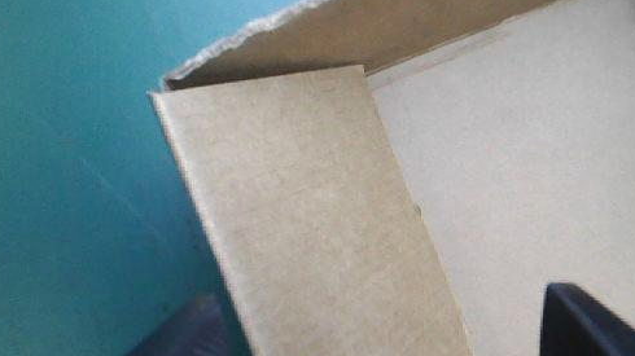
the box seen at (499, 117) fingertip range ... 0.191 m
